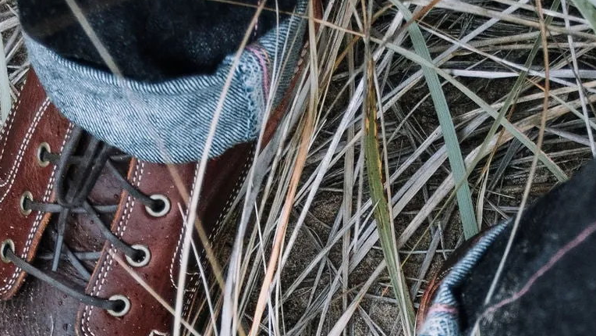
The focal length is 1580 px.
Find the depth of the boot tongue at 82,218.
656 millimetres
